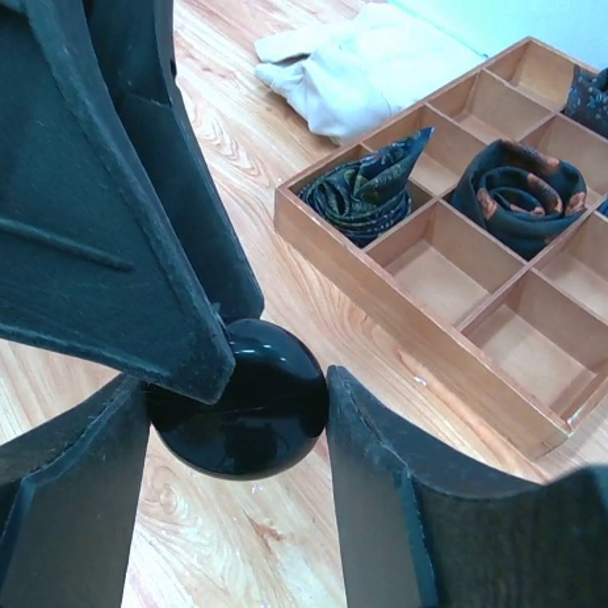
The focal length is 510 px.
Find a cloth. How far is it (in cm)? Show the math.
Position in the image: (520, 193)
Edge pixels: (475, 158), (567, 226)
Apparent size = √((567 - 475)² + (226 - 158)²) = 114 px
Real size ≈ 8.0 cm
Depth = focal length · real size / apparent size = 510 · 8.0 / 114 = 35.8 cm
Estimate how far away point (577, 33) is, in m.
0.51
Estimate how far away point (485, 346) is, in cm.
37.3
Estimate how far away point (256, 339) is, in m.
0.13
